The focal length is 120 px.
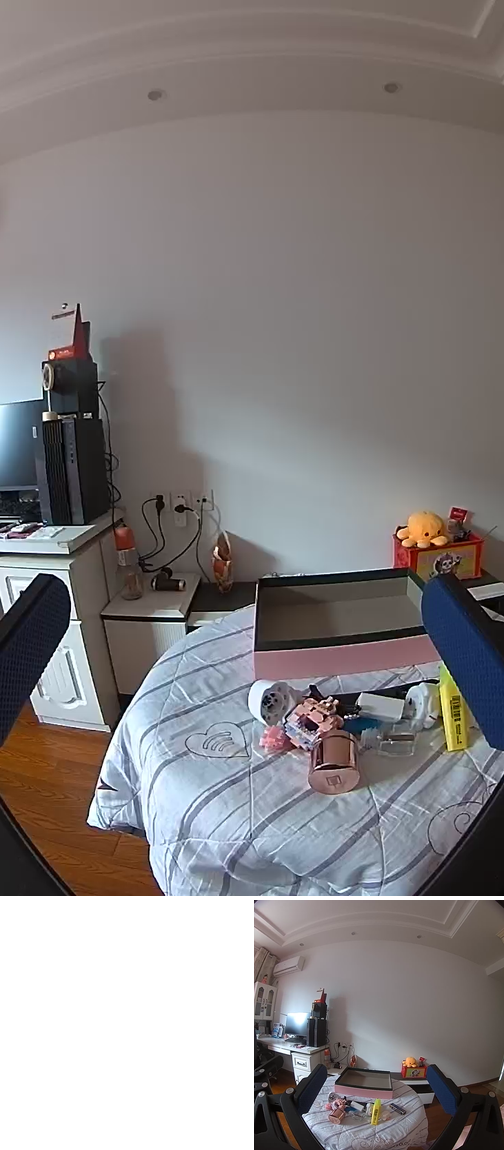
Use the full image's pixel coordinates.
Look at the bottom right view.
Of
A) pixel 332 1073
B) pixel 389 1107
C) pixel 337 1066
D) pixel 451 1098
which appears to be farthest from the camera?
pixel 337 1066

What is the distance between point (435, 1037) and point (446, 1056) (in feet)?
1.237

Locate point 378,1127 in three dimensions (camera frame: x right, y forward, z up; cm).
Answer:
(0.2, 28.2, -33.6)

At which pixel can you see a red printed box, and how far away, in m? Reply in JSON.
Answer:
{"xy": [413, 1072], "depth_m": 1.427}

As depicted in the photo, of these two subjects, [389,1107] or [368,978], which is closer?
[389,1107]

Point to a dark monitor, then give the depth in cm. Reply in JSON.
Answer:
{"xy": [298, 1023], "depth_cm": 155.3}

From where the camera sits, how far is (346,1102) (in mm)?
383

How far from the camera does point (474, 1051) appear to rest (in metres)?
1.621

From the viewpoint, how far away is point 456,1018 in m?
1.664

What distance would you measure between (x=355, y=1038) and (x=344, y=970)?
1103mm

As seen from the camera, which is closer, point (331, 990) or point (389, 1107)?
point (389, 1107)

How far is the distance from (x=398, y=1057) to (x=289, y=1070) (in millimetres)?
2042

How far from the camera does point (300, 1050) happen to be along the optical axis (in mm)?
1133

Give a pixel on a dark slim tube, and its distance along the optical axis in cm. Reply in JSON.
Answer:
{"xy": [398, 1108], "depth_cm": 38.5}

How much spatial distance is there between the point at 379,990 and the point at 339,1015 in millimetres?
693

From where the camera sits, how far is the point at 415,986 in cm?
170.3

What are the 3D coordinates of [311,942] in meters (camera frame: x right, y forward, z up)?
(-1.261, 1.585, 1.613)

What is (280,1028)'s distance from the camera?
1.674 metres

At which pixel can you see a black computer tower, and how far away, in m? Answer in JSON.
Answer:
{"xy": [316, 1033], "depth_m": 1.348}

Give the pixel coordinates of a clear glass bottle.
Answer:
(357, 1115)

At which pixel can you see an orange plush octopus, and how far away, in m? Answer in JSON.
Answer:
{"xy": [409, 1061], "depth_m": 1.457}

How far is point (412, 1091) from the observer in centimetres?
55.2

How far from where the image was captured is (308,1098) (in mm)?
64
